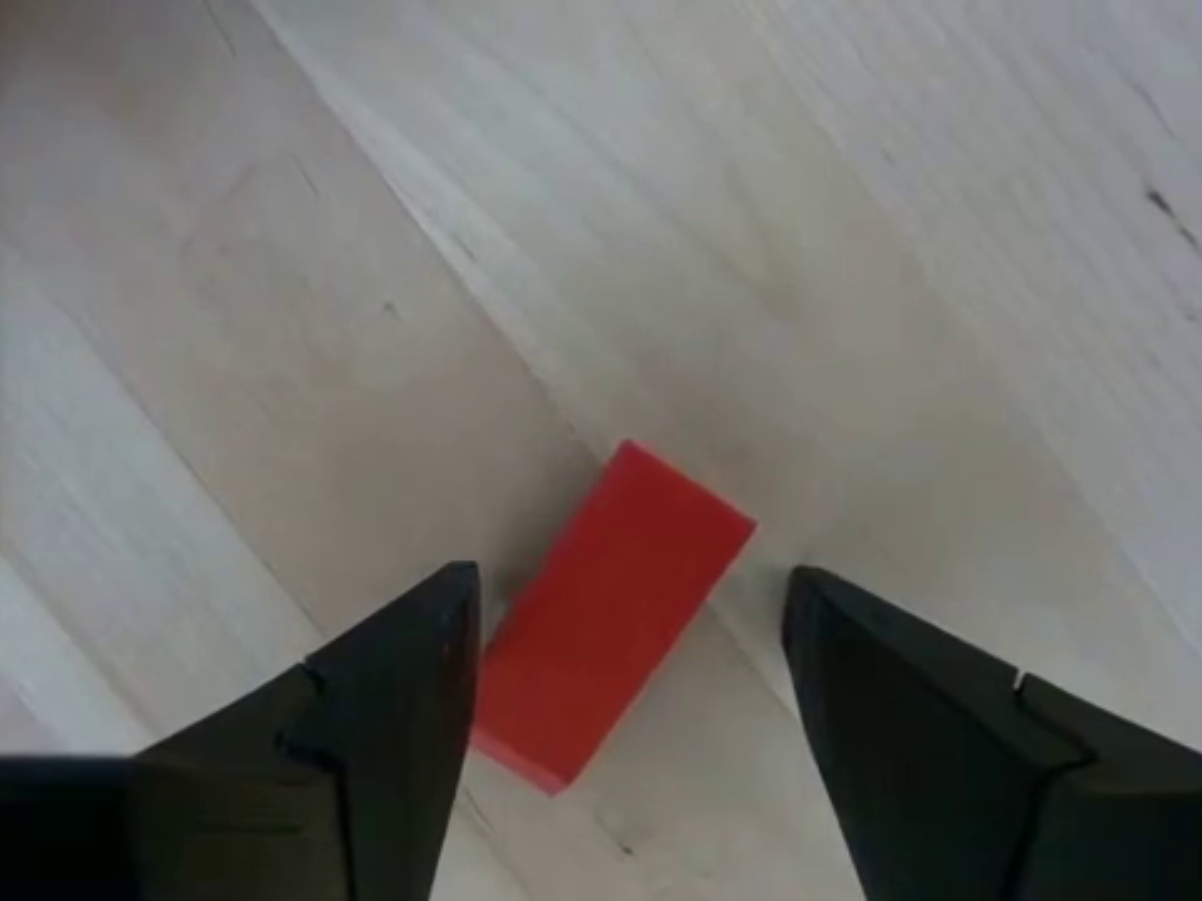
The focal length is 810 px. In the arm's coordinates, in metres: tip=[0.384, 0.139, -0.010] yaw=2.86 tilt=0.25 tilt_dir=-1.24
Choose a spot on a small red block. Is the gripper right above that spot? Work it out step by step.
Small red block: at (607, 614)
Spot straight below the gripper: (638, 600)
Error right in the image ≈ -0.004 m
Error up in the image ≈ 0.000 m
Image right, in the arm's axes = (cos(yaw), sin(yaw)) = (cos(2.86), sin(2.86)) = (-0.961, 0.278)
Image up, in the arm's axes = (-sin(yaw), cos(yaw)) = (-0.278, -0.961)
Move = error right × image right + error up × image up = -0.004 × (-0.961, 0.278) + 0.000 × (-0.278, -0.961) = (0.004, -0.001) m
Target = tip + move = (0.384, 0.139) + (0.004, -0.001) = (0.388, 0.138) m
Distance to move = √(0.004² + (-0.001)²) = 0.004 m
Lined up (within 0.02 m)? 0.004 < 0.02, so yes
